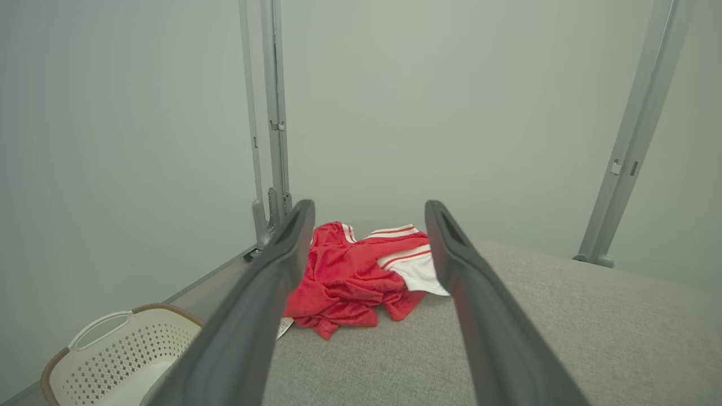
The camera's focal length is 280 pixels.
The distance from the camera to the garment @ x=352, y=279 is 0.322 meters.
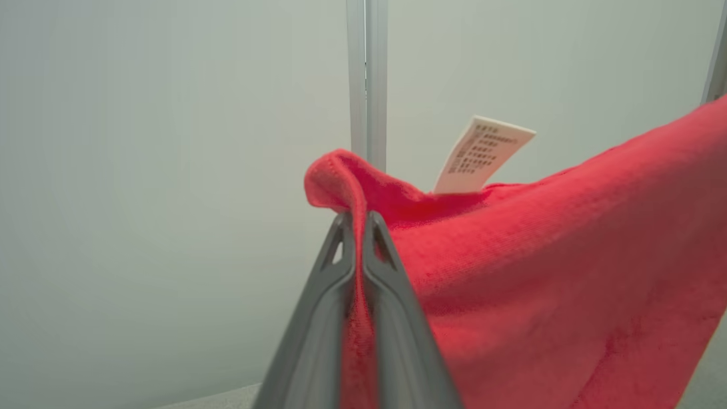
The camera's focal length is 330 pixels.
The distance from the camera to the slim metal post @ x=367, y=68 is 0.565 meters.
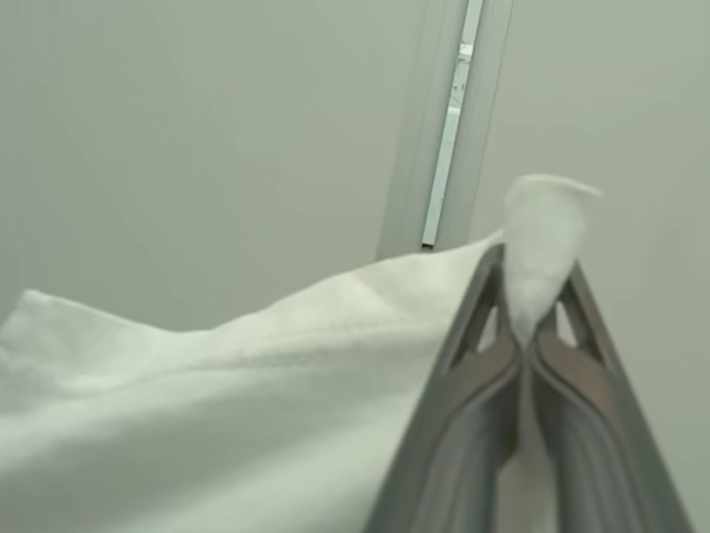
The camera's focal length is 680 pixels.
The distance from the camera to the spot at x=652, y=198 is 0.556 meters.
